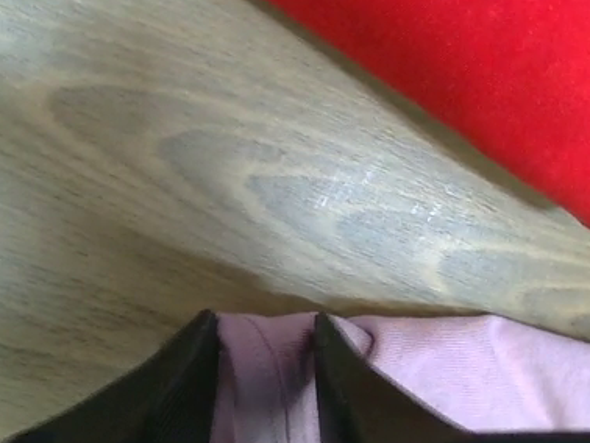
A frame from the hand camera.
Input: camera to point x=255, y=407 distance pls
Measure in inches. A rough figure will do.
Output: 6
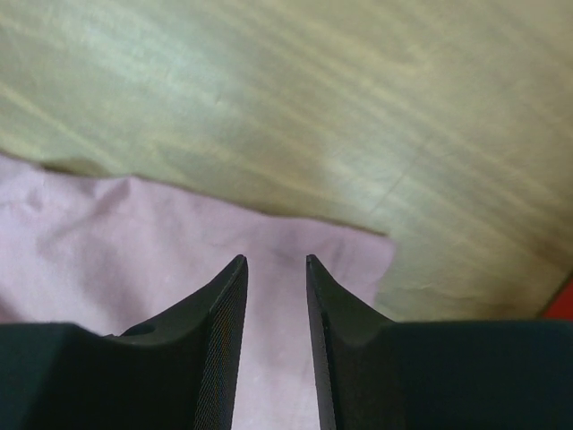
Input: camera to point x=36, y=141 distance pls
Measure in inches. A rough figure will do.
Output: 7
